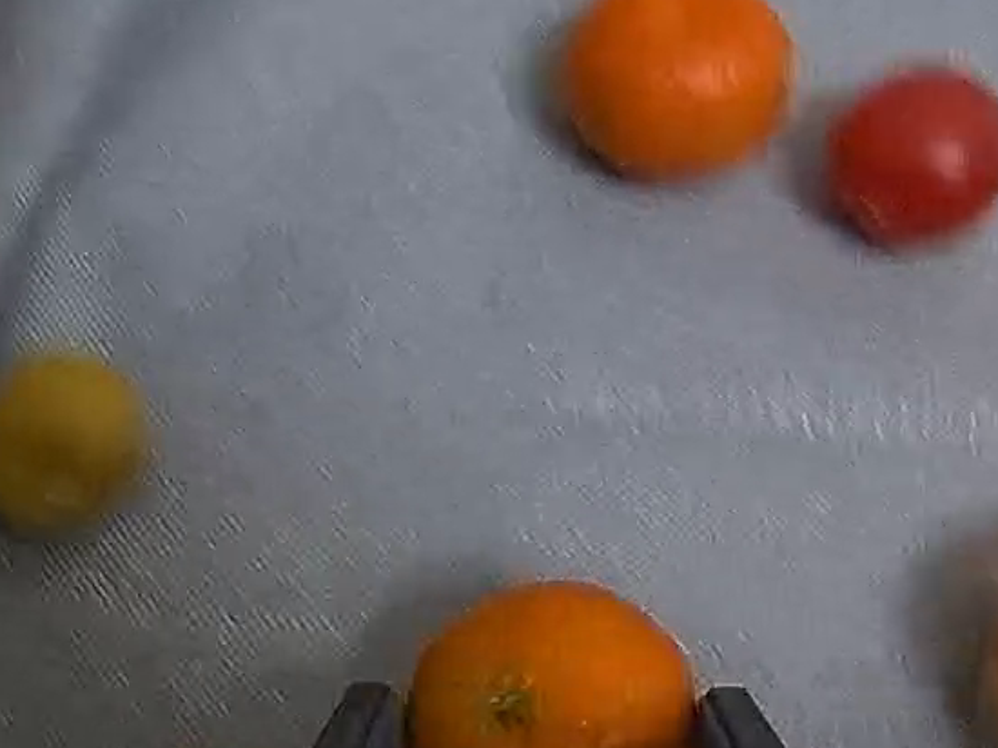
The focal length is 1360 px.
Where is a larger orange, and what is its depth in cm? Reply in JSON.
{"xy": [548, 705], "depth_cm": 14.4}
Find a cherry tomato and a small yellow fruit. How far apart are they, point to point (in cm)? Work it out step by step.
Cherry tomato: at (920, 147), depth ~ 21.5 cm
Small yellow fruit: at (64, 427), depth ~ 18.7 cm
Offset in the image plane ~ 13.9 cm
Depth offset = 21.5 - 18.7 = 2.8 cm
Distance = sqrt(offset in the image plane**2 + depth offset**2) = sqrt(13.9**2 + 2.8**2) = 14.2 cm
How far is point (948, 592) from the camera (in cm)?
20.4
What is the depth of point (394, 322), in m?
0.218
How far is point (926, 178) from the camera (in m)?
0.216
